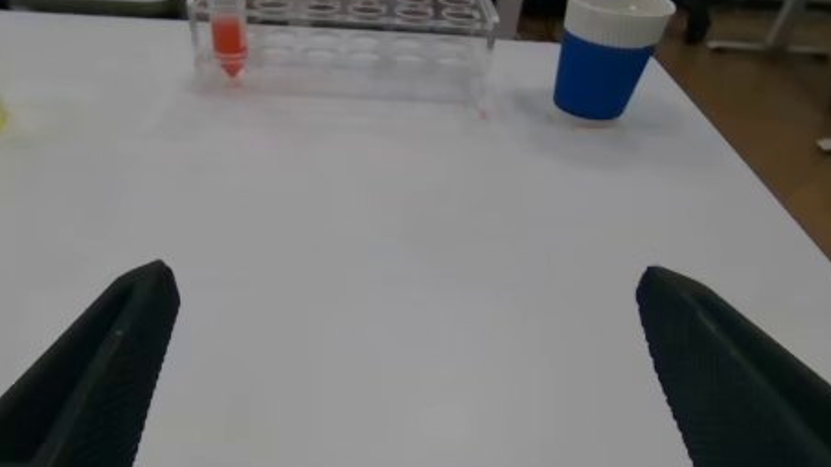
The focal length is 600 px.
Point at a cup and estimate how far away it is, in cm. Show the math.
Location: (618, 15)
Opposite edges: (560, 45), (647, 58)
Span in the image = sqrt((647 - 560)^2 + (58 - 45)^2) = 88 px
True span ≈ 6.5 cm
Depth = focal length * true span / span in the image = 600 * 6.5 / 88 = 44.3 cm
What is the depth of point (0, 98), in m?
0.437
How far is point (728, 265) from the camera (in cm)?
36.6
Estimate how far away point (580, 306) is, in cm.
33.4
